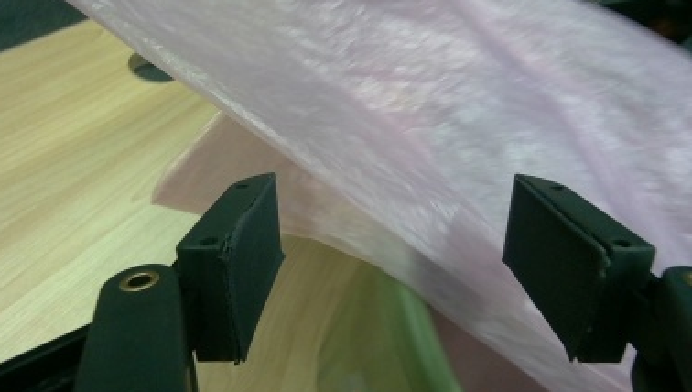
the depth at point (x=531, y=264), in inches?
3.7 in

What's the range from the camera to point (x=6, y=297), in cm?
25.1 cm

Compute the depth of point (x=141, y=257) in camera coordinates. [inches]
11.3 in

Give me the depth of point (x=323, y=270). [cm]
31.8 cm

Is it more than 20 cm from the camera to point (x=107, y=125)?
yes

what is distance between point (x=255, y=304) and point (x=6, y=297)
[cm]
25.2 cm

